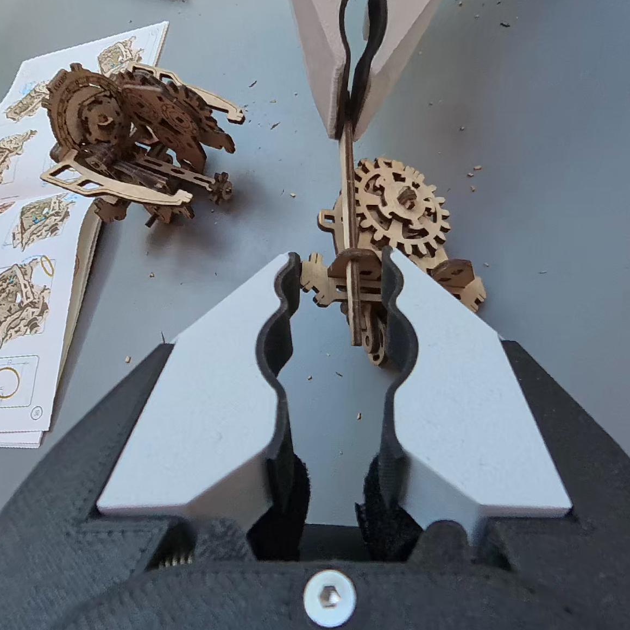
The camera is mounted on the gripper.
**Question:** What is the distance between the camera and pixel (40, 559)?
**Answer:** 0.062 metres.

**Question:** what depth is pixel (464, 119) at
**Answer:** 0.209 metres.

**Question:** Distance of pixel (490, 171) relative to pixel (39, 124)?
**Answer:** 0.310 metres.

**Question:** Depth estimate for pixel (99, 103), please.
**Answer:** 0.212 metres.

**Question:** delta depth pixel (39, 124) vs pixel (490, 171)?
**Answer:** 0.124 metres.

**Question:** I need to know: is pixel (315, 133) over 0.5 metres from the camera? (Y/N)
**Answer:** N.

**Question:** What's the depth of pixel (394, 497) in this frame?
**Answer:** 0.077 metres.

